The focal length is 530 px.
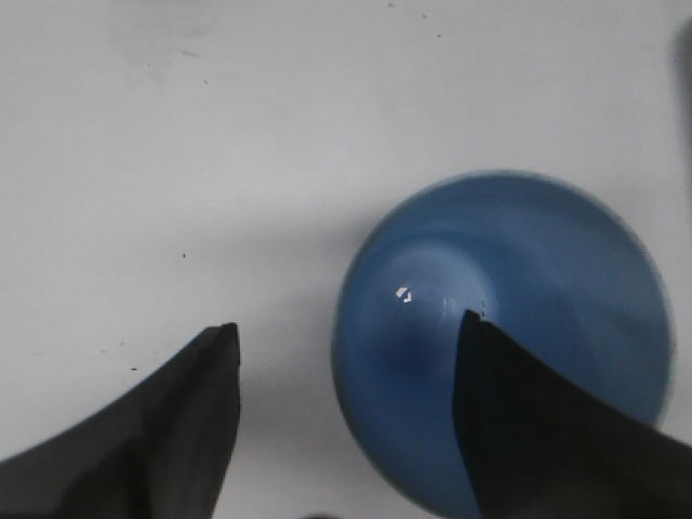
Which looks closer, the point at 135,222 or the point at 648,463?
the point at 648,463

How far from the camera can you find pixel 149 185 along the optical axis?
0.620 feet

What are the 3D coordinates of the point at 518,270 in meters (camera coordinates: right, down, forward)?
(0.055, 0.011, 0.170)

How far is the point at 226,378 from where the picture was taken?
0.113 m

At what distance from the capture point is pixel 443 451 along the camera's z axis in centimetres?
14.3

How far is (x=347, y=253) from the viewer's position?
19.3 centimetres

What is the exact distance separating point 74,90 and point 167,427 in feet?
0.496

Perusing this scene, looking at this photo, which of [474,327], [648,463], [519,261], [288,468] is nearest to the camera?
[648,463]

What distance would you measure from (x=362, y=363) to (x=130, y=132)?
11.6 cm

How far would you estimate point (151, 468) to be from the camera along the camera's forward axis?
76 mm

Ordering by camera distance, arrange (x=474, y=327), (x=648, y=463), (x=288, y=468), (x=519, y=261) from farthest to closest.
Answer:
(x=288, y=468) → (x=519, y=261) → (x=474, y=327) → (x=648, y=463)

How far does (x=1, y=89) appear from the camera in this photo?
0.613 feet

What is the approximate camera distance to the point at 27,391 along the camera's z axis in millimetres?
181

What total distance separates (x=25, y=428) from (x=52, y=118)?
10.7 cm

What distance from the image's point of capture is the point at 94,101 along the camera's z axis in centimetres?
18.9

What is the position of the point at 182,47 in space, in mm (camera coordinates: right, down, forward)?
(-60, -68, 193)

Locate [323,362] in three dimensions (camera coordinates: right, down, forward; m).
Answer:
(-0.008, 0.046, 0.191)

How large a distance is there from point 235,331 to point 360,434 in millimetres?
37

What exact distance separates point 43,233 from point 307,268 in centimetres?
9.2

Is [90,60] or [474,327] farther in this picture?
[90,60]

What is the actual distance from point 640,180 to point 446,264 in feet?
0.272

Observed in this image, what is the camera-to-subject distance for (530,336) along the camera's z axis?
17.0 cm

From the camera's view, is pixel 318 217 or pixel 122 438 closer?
pixel 122 438
